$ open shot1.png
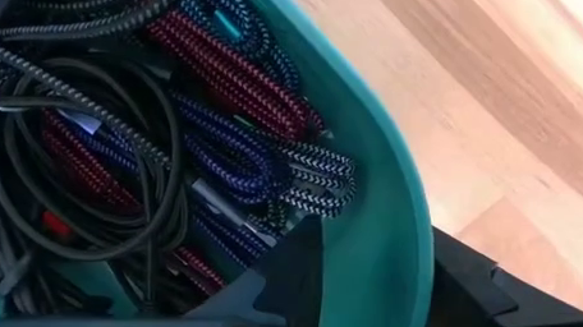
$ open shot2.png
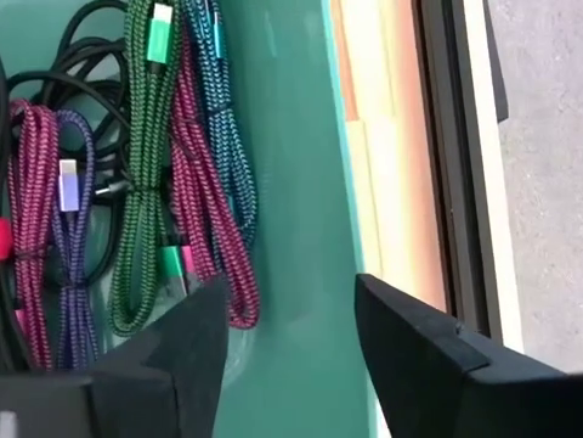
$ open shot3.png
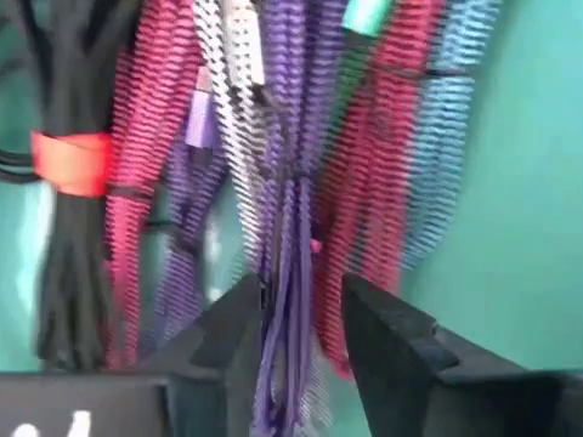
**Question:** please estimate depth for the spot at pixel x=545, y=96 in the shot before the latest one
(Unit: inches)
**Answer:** 43.4

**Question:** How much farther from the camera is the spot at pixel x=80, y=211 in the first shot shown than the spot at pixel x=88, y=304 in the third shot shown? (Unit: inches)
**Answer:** 1.6

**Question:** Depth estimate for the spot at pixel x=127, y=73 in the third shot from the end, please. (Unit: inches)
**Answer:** 5.9

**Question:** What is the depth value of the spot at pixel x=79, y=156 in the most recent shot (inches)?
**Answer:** 4.4

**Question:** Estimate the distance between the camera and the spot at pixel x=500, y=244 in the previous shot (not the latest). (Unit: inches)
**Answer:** 8.8

